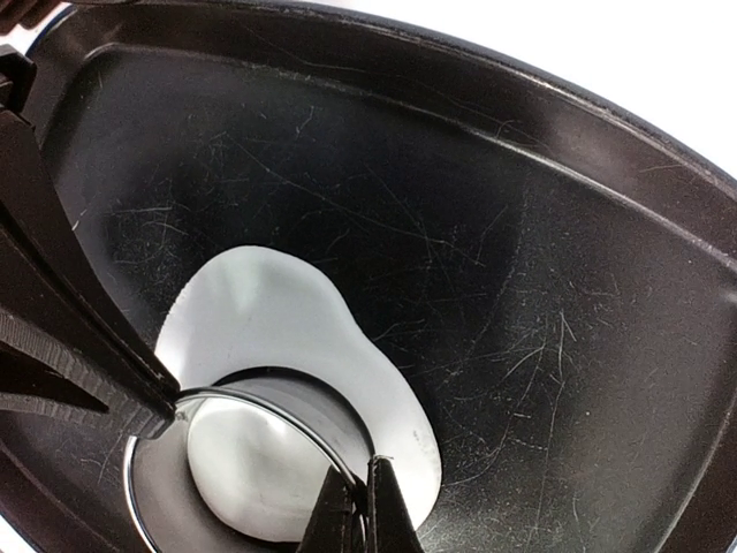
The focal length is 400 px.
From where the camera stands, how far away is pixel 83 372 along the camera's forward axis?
7.0 cm

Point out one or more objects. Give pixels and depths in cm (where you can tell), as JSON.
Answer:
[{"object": "metal ring", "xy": [278, 403]}, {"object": "dough", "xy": [263, 302], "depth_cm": 11.5}]

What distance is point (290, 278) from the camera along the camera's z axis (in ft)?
0.374

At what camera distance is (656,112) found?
0.104 meters

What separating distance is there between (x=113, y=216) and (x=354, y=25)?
0.357 feet

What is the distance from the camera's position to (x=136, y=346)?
86 mm

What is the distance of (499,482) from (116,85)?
20.7 centimetres

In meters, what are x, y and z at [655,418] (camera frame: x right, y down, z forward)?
(0.100, 0.048, 0.102)

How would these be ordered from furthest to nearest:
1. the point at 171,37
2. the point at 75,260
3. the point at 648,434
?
the point at 171,37, the point at 648,434, the point at 75,260

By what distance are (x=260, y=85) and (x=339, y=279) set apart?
7.2 centimetres

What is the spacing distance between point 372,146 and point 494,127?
39 millimetres

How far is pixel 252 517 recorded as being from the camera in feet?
0.371

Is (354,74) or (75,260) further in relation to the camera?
(354,74)

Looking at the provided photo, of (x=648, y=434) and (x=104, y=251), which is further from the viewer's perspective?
(x=104, y=251)

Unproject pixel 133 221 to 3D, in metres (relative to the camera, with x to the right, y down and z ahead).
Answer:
(-0.083, -0.020, 0.127)

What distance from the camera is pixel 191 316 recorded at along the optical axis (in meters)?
0.118

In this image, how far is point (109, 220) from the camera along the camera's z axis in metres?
0.129

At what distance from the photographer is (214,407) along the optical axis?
116 mm
